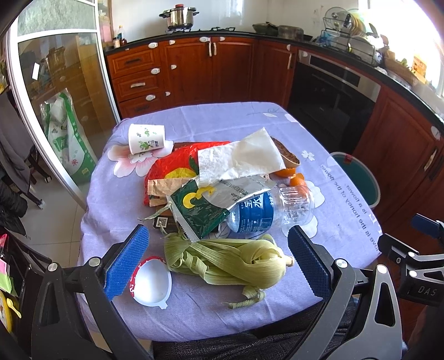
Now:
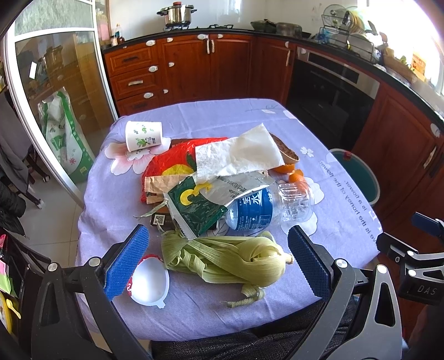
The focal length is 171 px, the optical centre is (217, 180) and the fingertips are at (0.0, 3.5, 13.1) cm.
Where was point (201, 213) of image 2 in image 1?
[204, 216]
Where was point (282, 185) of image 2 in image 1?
[283, 189]
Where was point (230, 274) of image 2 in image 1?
[231, 275]
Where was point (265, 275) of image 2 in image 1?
[266, 277]
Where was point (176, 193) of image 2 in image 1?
[179, 196]
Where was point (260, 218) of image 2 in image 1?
[261, 221]
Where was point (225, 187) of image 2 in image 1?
[227, 191]
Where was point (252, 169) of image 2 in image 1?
[254, 173]
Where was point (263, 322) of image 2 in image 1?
[264, 323]
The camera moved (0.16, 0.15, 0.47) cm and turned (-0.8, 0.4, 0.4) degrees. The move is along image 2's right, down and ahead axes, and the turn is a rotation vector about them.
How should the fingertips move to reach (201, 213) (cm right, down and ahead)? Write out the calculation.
Same point in image 1: (204, 216)
Lens distortion: small
Without the rotation = (204, 216) rotated by (0.8, -0.4, -0.4) degrees = (203, 214)
Parallax in x = 203 - 201 = 2 px, too small to triangulate
Estimated depth ~ 19.3 cm
Right of the camera ~ -1.8 cm
Down from the camera ~ 3.9 cm
From the fingertips = (right, down, depth) - fingertips = (-1.8, 3.9, 19.3) - (0.0, 3.5, 13.1) = (-1.8, 0.4, 6.2) cm
Between the fingers? no
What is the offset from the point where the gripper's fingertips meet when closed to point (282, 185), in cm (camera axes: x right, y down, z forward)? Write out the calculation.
Same point in image 1: (283, 189)
Lens distortion: small
Without the rotation = (283, 189) rotated by (0.8, -0.4, -0.4) degrees = (282, 186)
Parallax in y = 186 - 185 = 1 px, too small to triangulate
Estimated depth ~ 22.2 cm
Right of the camera ~ 8.9 cm
Down from the camera ~ 0.8 cm
From the fingertips = (right, down, depth) - fingertips = (8.9, 0.8, 22.2) - (0.0, 3.5, 13.1) = (8.9, -2.7, 9.1) cm
Between the fingers? no
